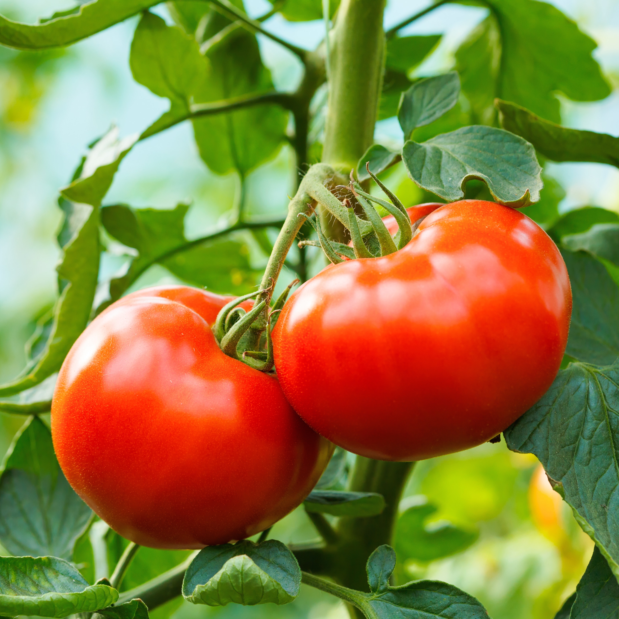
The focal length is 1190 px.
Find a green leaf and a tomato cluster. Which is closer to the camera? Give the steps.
Green leaf: pixel (73, 263), depth ≈ 38.8 cm
Tomato cluster: pixel (334, 375), depth ≈ 30.7 cm
Comparison: 30.7 < 38.8
Closer to the camera: tomato cluster
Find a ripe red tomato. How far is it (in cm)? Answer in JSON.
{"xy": [429, 337], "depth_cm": 29.9}
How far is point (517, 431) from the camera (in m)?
0.320
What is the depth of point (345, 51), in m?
0.384
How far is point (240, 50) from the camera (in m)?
0.465
